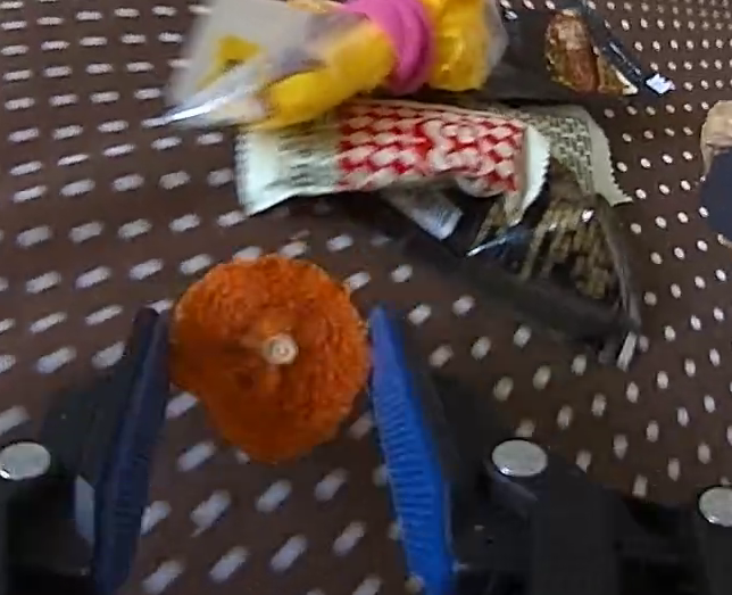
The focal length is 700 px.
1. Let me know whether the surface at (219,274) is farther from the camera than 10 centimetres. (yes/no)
Yes.
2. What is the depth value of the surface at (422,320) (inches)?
It's about 7 inches away.
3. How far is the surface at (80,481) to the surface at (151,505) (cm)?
The distance is about 5 centimetres.
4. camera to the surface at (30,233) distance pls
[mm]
That's 150 millimetres.
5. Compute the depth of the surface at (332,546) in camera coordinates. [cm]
Roughly 13 centimetres.
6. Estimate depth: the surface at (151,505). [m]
That's 0.13 metres.
